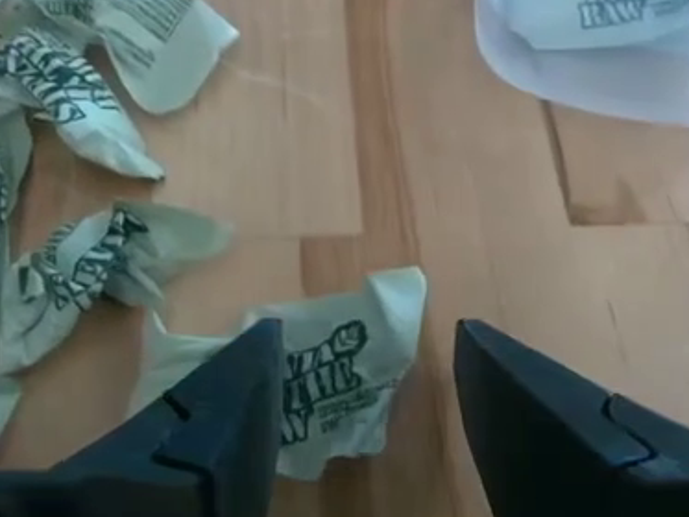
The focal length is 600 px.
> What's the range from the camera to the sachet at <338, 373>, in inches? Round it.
Close to 4 in.
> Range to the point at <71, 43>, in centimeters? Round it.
Roughly 13 cm.
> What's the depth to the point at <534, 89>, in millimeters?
It's 138 mm away.
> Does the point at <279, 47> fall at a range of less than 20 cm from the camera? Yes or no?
Yes
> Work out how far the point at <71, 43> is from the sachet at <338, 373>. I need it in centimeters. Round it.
Roughly 9 cm.
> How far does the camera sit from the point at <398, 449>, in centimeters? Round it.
11 cm from the camera.
